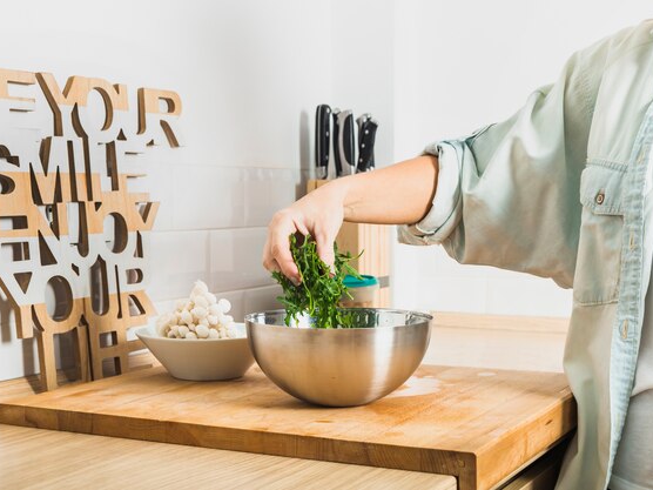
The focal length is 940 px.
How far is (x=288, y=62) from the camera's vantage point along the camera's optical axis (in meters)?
2.08

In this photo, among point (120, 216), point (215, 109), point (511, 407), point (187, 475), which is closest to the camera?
point (187, 475)

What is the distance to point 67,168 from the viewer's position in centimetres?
143

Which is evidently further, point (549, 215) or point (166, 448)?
point (549, 215)

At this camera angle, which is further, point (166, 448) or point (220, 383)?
point (220, 383)

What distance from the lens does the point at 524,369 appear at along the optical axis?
1.71 m

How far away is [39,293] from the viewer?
1.36 m

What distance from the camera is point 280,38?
2043 millimetres

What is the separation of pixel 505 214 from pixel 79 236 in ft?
2.15

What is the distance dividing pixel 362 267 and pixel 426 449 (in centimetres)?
109

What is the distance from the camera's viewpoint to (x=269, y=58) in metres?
2.01

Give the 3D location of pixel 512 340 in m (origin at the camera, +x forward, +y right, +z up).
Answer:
(2.07, 0.41, -0.21)

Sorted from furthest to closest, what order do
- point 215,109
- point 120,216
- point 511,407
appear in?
point 215,109 > point 120,216 > point 511,407

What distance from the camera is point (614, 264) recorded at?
4.11 ft

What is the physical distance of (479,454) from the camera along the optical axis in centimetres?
99

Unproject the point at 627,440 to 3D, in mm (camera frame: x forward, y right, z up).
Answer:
(1244, 401, -259)

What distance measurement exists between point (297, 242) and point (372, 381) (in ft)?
0.70

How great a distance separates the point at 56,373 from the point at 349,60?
43.5 inches

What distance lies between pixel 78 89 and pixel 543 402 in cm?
83

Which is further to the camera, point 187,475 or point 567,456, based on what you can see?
point 567,456

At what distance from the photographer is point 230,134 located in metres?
1.89

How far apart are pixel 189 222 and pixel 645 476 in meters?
0.93

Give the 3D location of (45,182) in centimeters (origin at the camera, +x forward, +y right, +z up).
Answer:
(138, -41, 9)
